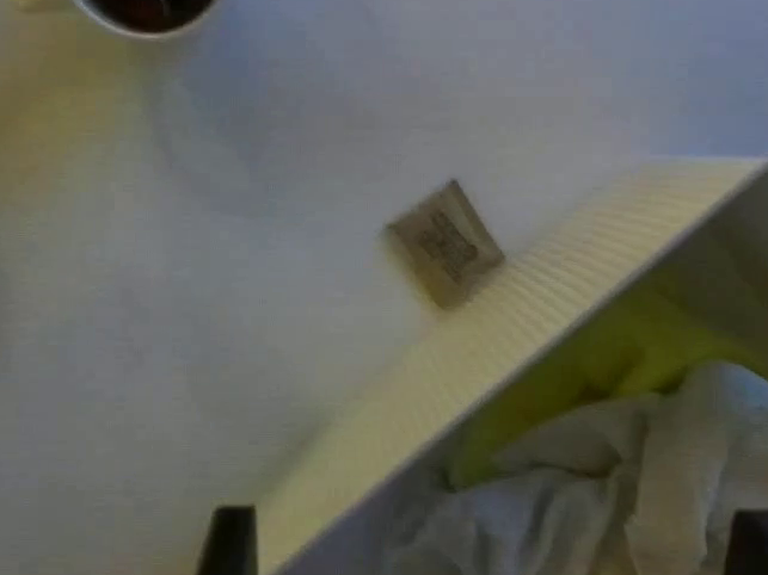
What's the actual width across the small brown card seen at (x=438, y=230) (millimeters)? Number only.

50

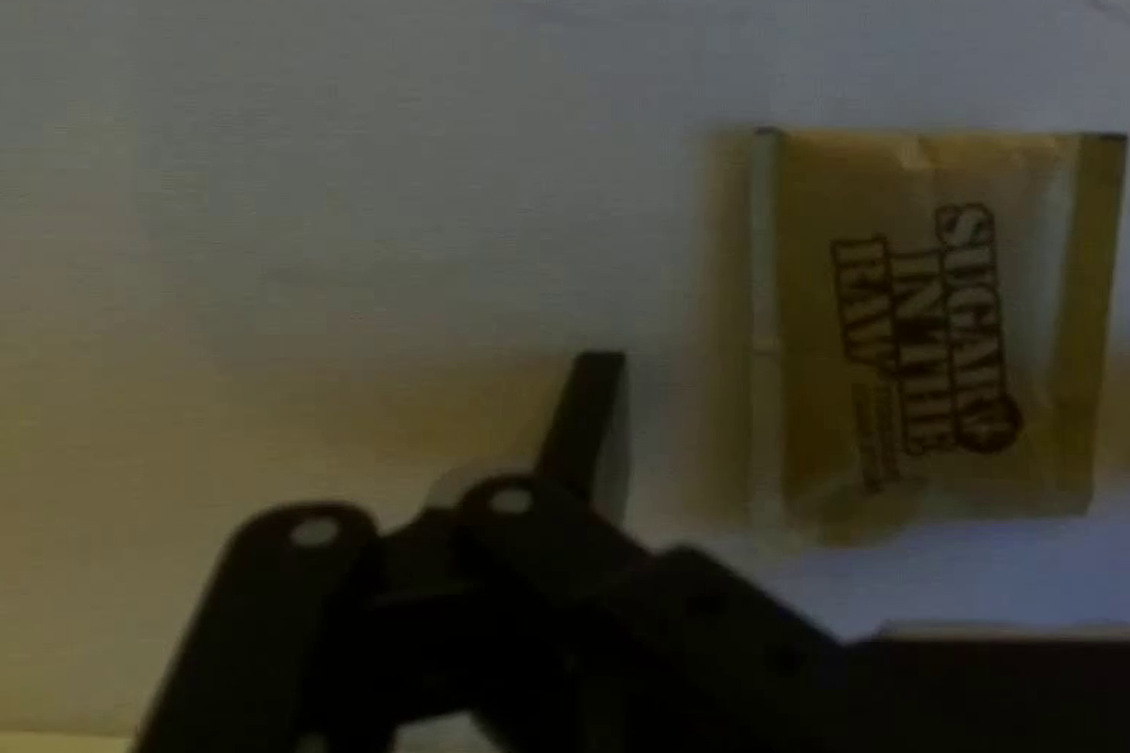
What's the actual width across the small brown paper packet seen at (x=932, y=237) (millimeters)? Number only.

49

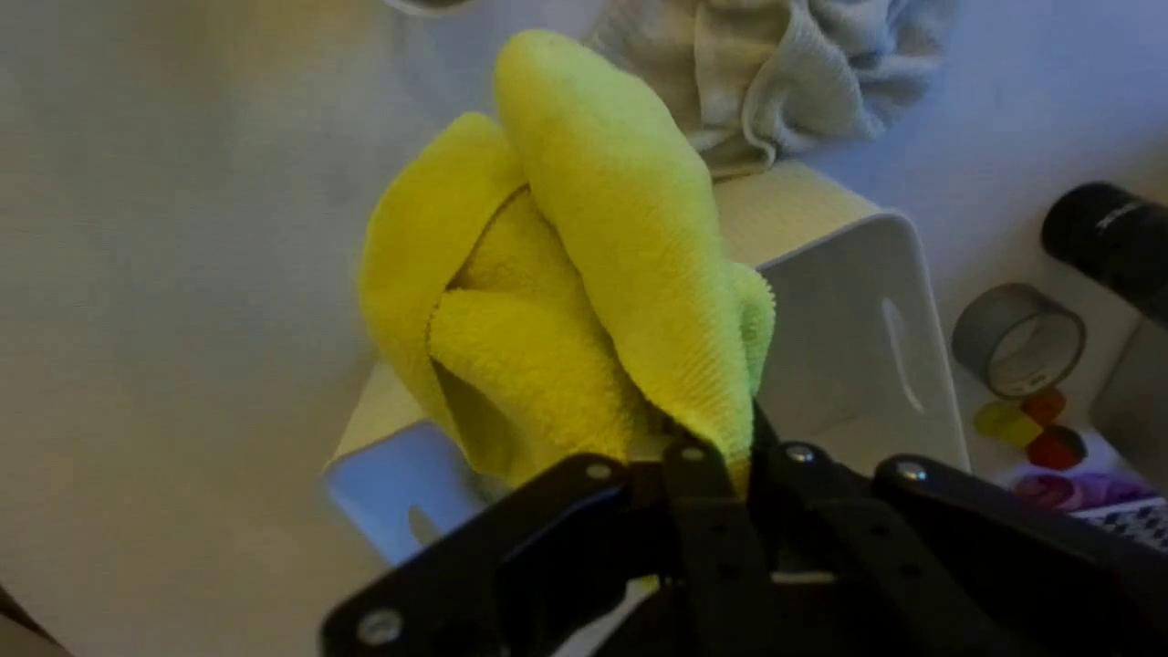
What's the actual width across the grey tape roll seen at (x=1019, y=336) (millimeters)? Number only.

103

